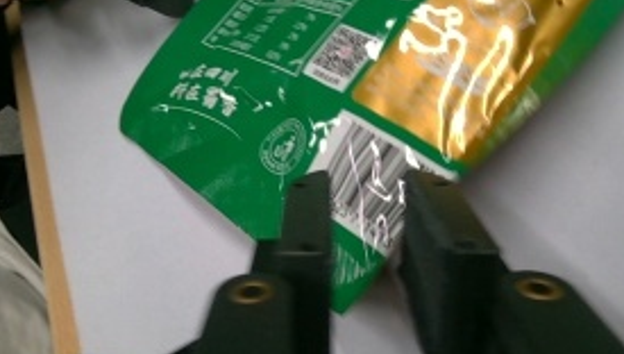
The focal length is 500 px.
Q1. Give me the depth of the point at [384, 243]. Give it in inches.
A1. Maybe 4.3in.

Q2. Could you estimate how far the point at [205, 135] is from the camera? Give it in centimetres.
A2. Maybe 17.1cm.

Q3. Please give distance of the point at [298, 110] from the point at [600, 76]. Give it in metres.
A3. It comes to 0.087m.

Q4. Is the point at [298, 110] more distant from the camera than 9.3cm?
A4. yep

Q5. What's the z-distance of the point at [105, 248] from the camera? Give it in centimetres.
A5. Its depth is about 18.6cm.

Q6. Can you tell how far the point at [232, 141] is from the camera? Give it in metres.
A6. Approximately 0.164m.

